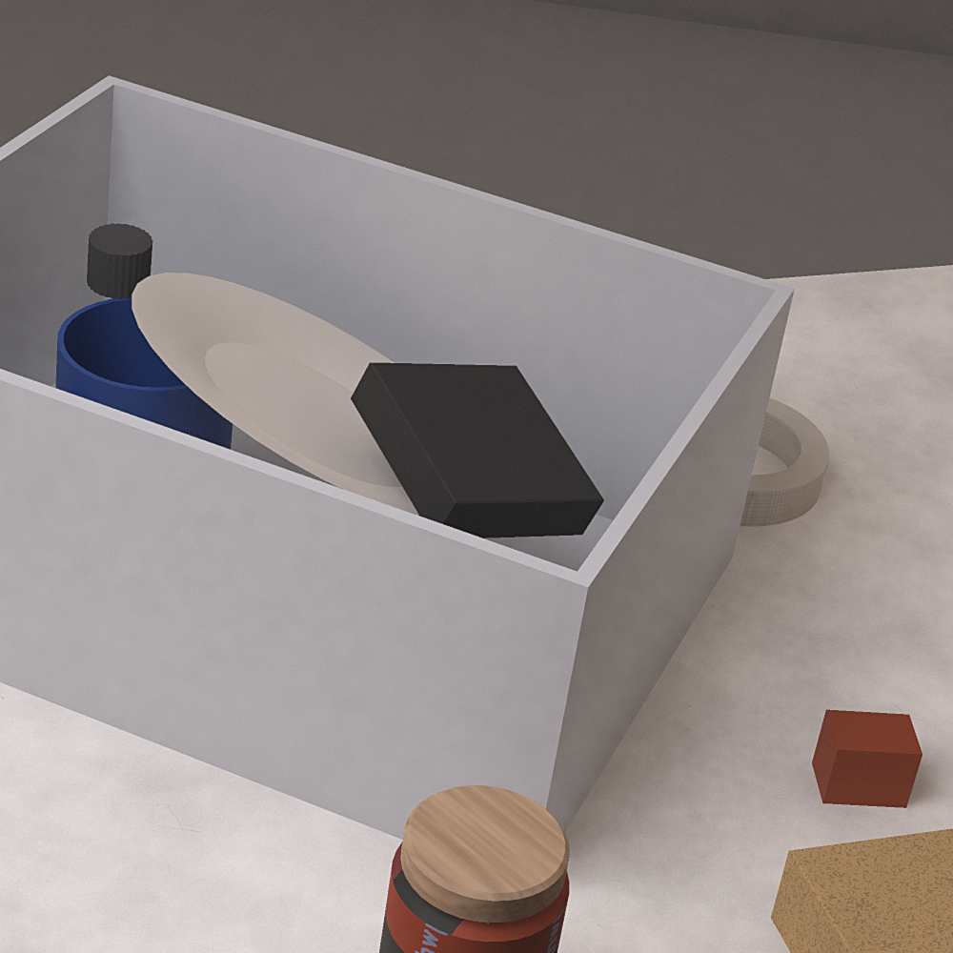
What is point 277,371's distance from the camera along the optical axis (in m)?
1.20

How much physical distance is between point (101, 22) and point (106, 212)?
6.588 ft

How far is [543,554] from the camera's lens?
1.29 meters

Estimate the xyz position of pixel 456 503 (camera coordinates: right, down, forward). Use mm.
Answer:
(-9, 12, 1083)

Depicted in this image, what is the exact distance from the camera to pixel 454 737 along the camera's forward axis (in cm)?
105.2

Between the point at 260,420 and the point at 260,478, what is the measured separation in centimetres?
11.2

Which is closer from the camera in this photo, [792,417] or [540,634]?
[540,634]

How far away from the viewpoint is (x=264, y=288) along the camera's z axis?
134.3cm

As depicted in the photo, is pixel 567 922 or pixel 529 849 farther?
pixel 567 922

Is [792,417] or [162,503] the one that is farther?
[792,417]

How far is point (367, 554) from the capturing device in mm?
1021

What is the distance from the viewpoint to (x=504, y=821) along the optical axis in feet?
2.97

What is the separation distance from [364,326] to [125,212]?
0.506 feet

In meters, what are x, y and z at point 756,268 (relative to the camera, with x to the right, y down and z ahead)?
(0.342, -0.255, 2.935)

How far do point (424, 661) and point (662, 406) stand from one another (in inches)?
11.54

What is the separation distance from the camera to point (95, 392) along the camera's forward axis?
46.28 inches

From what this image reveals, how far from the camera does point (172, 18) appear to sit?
332.7 cm
